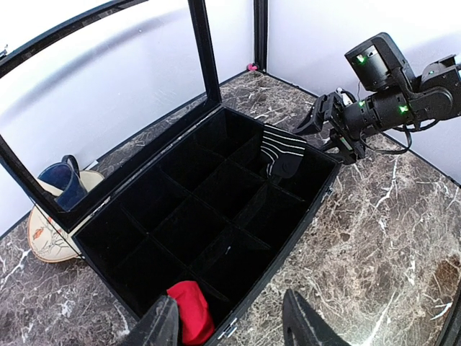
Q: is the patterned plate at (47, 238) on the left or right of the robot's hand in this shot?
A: left
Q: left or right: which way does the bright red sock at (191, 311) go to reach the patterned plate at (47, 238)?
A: left
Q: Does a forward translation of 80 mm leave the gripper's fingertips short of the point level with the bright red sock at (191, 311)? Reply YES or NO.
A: YES
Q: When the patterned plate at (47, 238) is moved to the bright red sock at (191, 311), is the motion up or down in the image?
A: down
